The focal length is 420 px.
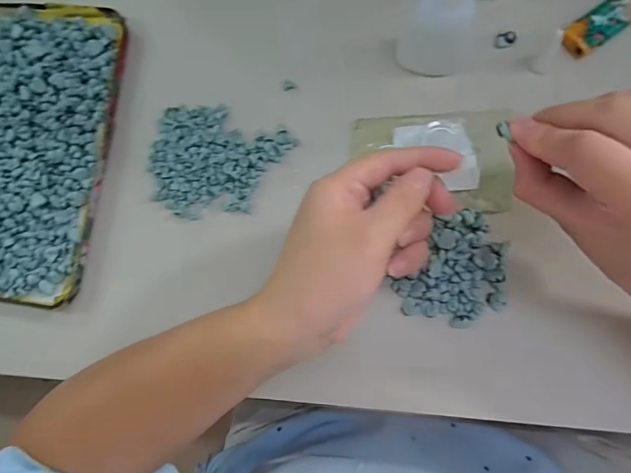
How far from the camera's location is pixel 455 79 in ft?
1.068

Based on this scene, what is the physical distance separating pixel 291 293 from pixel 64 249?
205 millimetres

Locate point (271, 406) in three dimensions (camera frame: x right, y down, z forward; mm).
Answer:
(-51, 191, 462)

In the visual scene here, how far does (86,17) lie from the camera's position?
1.105 feet

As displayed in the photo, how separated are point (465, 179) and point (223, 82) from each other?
0.200 m

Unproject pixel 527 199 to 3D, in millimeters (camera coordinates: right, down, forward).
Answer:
(109, -19, 240)

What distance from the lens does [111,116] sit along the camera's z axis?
1.070ft

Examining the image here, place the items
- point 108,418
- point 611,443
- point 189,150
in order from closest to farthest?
point 108,418 < point 189,150 < point 611,443

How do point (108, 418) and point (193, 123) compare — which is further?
point (193, 123)

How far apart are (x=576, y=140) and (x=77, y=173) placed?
32.2 cm

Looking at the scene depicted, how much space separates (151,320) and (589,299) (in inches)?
12.34

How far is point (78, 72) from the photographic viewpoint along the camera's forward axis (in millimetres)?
323

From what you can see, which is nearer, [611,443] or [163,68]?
[163,68]

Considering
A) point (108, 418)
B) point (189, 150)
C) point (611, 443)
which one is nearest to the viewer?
point (108, 418)

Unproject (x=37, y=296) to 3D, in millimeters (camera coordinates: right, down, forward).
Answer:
(-219, 47, 303)

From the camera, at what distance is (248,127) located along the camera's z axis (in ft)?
1.061

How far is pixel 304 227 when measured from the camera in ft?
0.735

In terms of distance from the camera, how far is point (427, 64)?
0.321 metres

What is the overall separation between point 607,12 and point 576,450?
349 mm

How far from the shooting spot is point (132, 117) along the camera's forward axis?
331 millimetres

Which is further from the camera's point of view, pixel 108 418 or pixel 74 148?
pixel 74 148

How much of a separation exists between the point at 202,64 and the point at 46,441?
300 millimetres

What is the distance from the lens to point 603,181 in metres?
0.199
